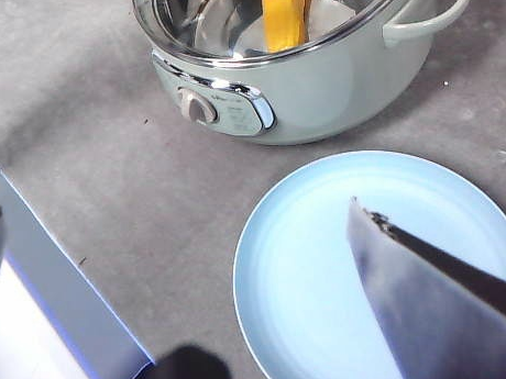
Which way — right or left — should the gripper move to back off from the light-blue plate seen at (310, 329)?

Left

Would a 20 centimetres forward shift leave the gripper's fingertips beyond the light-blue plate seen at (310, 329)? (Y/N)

Y

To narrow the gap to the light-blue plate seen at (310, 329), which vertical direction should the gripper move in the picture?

Down

